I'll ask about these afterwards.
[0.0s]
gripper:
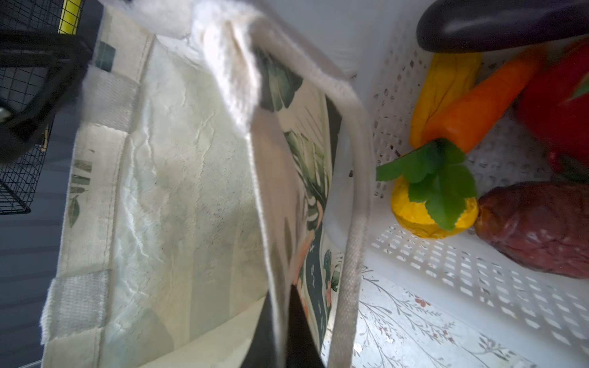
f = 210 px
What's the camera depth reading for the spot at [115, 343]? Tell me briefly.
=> Around 17.0 centimetres.
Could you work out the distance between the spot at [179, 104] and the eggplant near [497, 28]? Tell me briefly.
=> The distance is about 26.5 centimetres.
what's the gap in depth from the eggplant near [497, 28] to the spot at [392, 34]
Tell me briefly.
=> 3.8 centimetres.
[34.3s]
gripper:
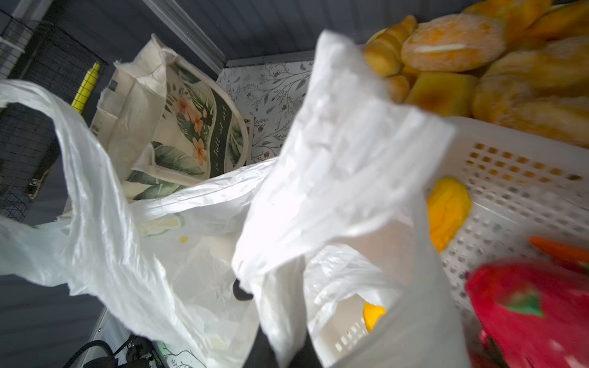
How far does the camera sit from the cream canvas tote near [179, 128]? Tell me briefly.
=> Maybe 27.5 centimetres.
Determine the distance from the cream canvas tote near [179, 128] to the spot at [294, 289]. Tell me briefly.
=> approx 26.5 centimetres
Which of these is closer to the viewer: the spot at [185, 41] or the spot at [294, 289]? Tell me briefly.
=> I'd say the spot at [294, 289].
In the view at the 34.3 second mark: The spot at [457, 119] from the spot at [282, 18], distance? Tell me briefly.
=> About 43.1 centimetres, straight-line.
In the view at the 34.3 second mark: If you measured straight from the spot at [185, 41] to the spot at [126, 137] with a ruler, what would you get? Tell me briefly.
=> Approximately 40.3 centimetres.
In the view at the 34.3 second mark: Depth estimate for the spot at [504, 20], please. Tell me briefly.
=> Roughly 26.5 centimetres from the viewpoint.
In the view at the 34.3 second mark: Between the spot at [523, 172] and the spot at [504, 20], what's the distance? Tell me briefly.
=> Around 20.9 centimetres.
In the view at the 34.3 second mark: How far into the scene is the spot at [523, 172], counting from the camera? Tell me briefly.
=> Somewhere near 19.2 centimetres.
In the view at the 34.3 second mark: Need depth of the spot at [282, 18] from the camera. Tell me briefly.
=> Depth: 47.1 centimetres.
